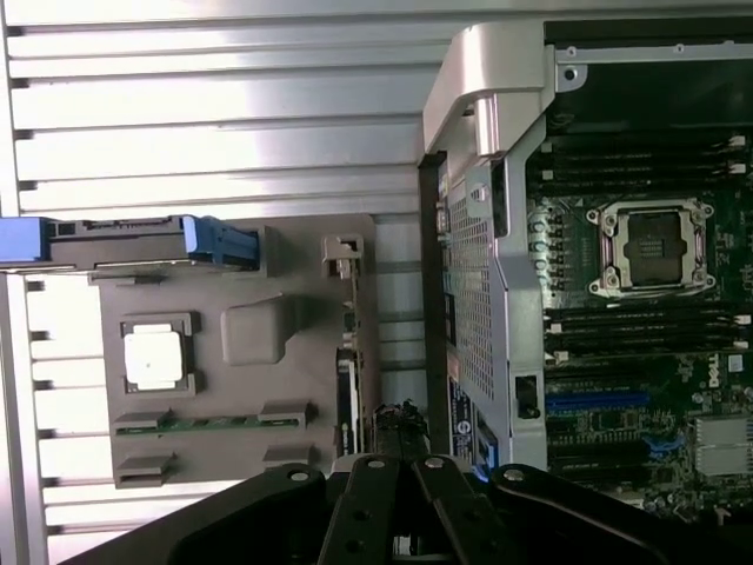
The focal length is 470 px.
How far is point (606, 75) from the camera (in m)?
0.222
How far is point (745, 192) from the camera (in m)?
0.362
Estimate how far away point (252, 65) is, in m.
0.366
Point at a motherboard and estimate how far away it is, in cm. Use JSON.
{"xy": [641, 217], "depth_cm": 35.6}
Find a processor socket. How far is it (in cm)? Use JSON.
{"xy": [654, 238], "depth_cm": 35.7}
